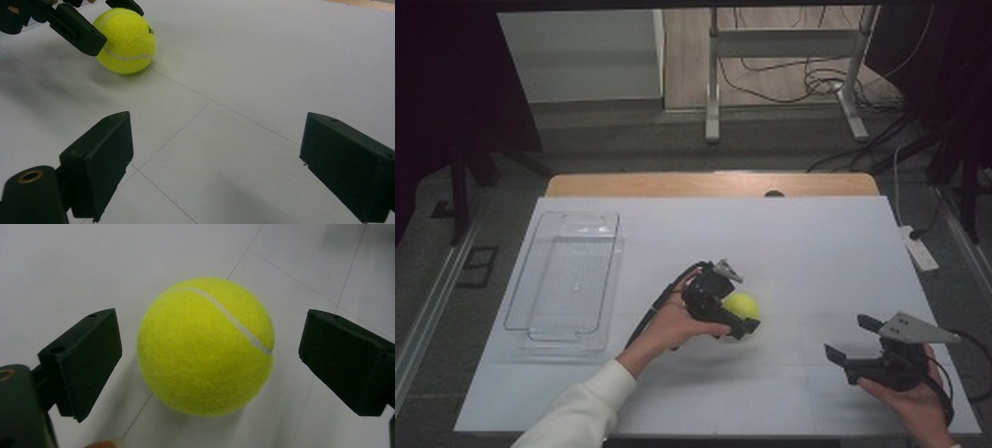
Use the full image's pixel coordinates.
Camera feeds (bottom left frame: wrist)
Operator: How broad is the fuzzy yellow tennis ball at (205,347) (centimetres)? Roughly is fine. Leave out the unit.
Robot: 6
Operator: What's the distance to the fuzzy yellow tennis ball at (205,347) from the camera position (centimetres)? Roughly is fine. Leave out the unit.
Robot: 7
